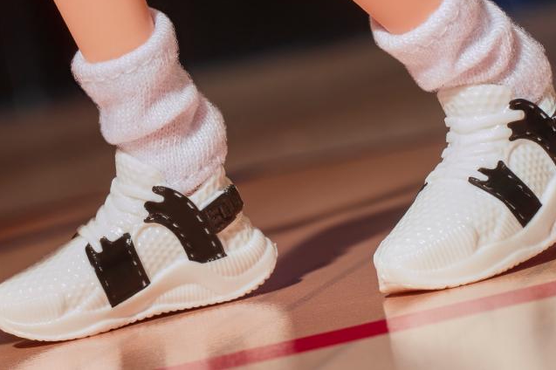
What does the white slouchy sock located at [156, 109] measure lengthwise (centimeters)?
Approximately 1.6 cm.
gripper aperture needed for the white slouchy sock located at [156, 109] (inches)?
0.4 in, roughly.
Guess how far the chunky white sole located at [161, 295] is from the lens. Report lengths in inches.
Looks like 6.3 in.
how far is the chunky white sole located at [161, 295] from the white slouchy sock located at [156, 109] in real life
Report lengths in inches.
approx 0.7 in
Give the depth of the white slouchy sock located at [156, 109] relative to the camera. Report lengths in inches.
Roughly 6.2 in from the viewpoint.
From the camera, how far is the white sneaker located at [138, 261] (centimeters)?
The camera is 15.9 cm from the white sneaker located at [138, 261].
